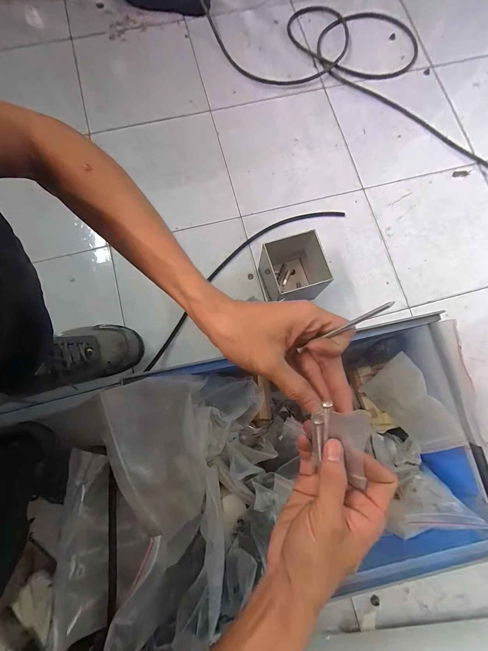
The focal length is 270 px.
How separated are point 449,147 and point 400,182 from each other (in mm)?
179

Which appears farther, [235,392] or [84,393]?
[84,393]

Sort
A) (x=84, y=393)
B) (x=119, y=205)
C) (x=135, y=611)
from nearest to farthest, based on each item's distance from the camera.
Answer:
(x=119, y=205)
(x=135, y=611)
(x=84, y=393)

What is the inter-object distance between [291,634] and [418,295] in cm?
61.7

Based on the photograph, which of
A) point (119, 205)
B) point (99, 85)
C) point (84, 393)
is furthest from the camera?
point (99, 85)

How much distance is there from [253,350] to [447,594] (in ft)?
2.20

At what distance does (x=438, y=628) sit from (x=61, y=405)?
31.08 inches

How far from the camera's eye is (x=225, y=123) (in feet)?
2.36

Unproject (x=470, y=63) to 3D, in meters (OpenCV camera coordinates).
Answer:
(0.627, -0.727, 0.750)

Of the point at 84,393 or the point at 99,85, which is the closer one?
the point at 84,393

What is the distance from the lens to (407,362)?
440 millimetres

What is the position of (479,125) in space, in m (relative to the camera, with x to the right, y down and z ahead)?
(0.615, -0.523, 0.707)

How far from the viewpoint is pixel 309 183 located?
0.65 metres

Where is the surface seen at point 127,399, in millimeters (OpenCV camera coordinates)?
(-141, 89, 328)

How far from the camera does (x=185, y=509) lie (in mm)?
322

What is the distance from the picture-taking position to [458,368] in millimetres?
365

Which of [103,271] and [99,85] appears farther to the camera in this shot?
[99,85]

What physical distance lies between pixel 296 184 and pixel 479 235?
1.455 ft

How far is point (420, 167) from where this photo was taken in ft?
2.20

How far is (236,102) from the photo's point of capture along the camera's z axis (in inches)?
27.79

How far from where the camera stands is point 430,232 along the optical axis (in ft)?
2.09

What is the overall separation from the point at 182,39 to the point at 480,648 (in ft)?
4.75

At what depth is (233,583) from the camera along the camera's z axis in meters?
0.32
